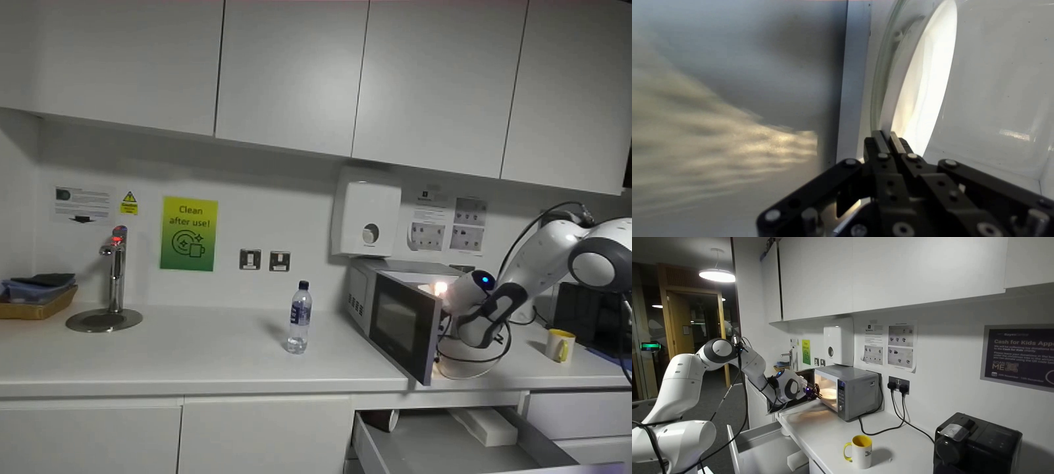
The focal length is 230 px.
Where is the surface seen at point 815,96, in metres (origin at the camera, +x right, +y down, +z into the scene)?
(-0.024, -0.022, 0.233)

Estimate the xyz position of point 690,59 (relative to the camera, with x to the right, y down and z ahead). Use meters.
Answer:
(-0.092, -0.036, 0.139)

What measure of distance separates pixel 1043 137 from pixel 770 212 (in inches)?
17.25

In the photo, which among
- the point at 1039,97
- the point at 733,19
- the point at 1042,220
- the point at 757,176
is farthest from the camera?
the point at 1039,97

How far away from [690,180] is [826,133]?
13.9 cm

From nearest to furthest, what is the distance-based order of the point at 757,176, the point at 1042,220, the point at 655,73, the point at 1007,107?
the point at 1042,220, the point at 655,73, the point at 757,176, the point at 1007,107

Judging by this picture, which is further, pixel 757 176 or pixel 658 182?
pixel 757 176

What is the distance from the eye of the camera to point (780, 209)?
0.281 feet

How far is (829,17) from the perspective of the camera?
221mm

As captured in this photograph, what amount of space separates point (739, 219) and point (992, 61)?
1.417ft

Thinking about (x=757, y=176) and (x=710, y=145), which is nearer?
(x=710, y=145)

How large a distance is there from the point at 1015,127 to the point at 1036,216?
0.37m

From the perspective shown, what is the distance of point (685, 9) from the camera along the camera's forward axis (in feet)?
0.43

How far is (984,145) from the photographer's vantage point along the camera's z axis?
0.41m

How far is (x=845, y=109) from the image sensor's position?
0.789 ft

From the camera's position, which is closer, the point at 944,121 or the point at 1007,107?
the point at 1007,107

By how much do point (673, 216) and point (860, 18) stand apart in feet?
0.70

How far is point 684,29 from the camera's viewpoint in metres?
0.13

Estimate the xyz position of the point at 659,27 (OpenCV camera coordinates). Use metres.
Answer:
(-0.099, -0.050, 0.124)

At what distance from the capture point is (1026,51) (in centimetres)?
35.0

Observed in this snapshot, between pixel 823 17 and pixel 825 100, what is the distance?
0.270 ft

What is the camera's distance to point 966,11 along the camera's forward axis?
0.38 m

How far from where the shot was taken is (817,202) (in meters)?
0.09
